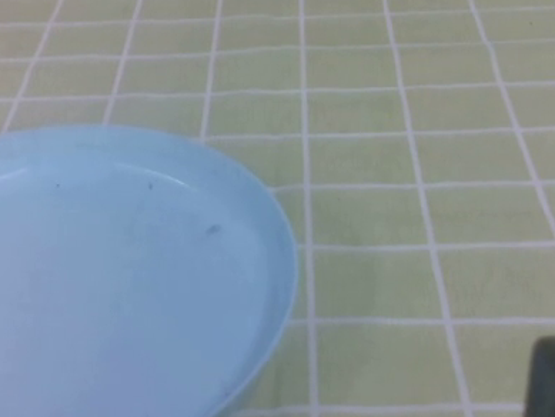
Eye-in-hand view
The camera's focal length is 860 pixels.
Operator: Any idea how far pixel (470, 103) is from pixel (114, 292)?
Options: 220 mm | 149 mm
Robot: 220 mm
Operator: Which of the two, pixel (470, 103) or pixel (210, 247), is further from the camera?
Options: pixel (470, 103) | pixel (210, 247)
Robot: pixel (470, 103)
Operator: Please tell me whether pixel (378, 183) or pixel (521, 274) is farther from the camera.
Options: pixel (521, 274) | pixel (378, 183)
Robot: pixel (378, 183)
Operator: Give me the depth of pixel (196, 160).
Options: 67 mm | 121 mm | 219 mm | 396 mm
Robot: 396 mm
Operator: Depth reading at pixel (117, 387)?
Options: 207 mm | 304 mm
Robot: 304 mm
